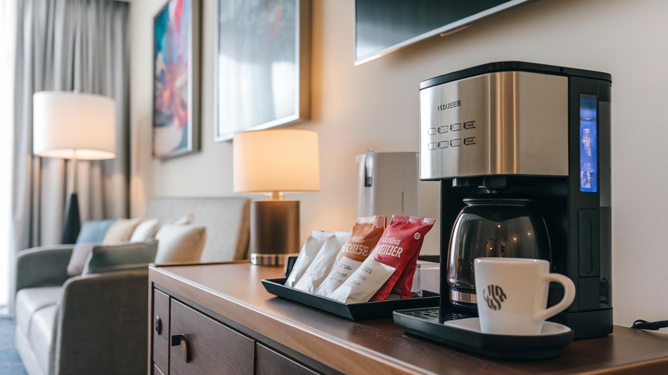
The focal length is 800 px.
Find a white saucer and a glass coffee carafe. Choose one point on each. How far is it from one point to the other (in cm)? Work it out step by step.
White saucer: at (476, 327), depth ≈ 88.2 cm
Glass coffee carafe: at (493, 239), depth ≈ 93.3 cm
Difference in the image plane ≈ 9.8 cm
Depth difference = 93.3 - 88.2 = 5.1 cm
Distance = √(difference in the image plane² + depth difference²) = √(9.8² + 5.1²) = 11.0 cm
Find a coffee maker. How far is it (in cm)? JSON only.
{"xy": [521, 169], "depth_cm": 88.4}
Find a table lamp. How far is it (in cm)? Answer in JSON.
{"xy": [73, 136], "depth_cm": 363.7}
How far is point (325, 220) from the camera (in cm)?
202.7
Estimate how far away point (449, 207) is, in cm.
102.6
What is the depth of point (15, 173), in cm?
406.4
